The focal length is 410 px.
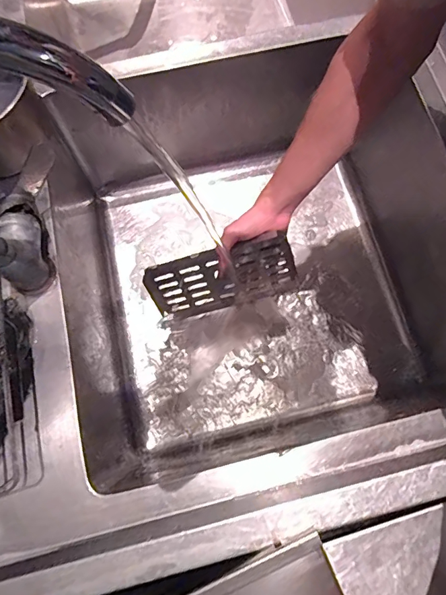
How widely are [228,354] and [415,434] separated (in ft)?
1.192

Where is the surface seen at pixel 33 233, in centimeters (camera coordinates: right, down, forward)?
(-20.3, -6.9, 44.0)

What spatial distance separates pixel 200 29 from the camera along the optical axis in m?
0.941

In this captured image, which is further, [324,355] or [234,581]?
[324,355]

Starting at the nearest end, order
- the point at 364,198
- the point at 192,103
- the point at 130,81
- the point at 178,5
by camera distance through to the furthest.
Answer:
the point at 130,81
the point at 192,103
the point at 364,198
the point at 178,5

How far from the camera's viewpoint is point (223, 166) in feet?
2.720

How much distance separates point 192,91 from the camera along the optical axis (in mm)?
613

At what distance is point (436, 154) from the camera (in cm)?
56.5

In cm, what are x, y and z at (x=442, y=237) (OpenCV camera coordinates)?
(33.4, -9.1, 62.3)

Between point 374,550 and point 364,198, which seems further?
point 364,198

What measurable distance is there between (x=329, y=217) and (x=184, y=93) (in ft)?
1.217

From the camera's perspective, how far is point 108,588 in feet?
1.302

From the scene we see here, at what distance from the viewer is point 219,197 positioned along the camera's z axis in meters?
0.843

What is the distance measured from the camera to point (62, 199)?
2.577 feet

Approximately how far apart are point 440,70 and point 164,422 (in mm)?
656

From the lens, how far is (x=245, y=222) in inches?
21.35

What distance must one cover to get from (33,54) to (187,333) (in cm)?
59.5

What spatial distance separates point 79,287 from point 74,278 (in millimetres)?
16

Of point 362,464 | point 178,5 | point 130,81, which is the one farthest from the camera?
point 178,5

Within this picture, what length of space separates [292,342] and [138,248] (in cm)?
34.3

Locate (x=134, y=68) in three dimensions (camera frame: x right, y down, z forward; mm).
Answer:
(-123, -319, 558)

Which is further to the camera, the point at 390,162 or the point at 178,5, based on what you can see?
the point at 178,5

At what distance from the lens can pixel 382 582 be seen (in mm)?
411
